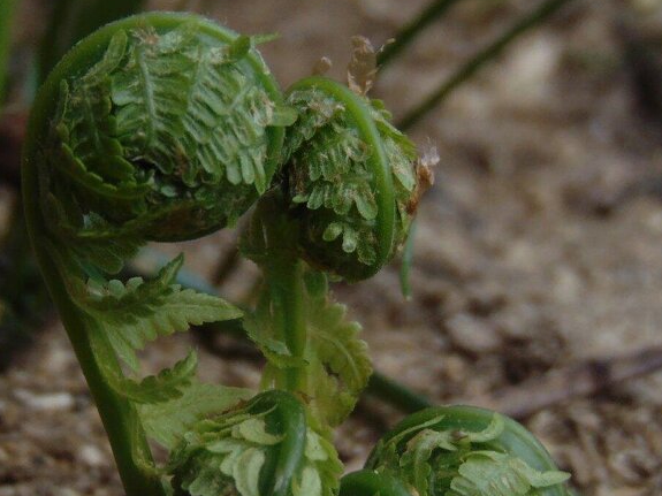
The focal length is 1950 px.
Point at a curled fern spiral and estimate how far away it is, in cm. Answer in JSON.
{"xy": [156, 130], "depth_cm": 22.2}
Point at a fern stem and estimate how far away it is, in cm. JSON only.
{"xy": [123, 448], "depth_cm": 23.7}
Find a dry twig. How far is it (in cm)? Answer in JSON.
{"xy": [584, 379], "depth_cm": 35.1}
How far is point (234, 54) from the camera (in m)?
0.225
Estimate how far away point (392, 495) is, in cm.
22.8
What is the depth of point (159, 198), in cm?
22.4
